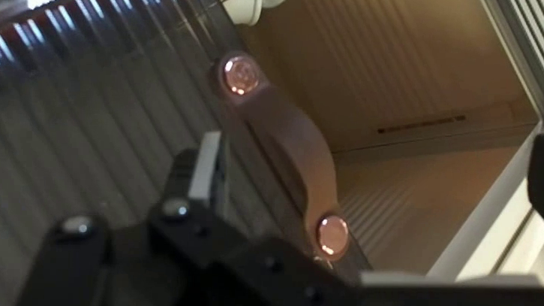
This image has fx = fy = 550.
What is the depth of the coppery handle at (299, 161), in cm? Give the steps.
Actual size ≈ 9.2 cm
Edges: (232, 53), (348, 240)
Size in pixels = √((348 − 232)² + (240 − 53)²) = 220 px
Distance = focal length × actual size ÷ size in pixels = 550 × 9.2 ÷ 220 = 23.0 cm
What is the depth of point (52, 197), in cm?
17.9
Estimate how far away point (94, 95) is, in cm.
19.3
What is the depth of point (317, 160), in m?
0.223
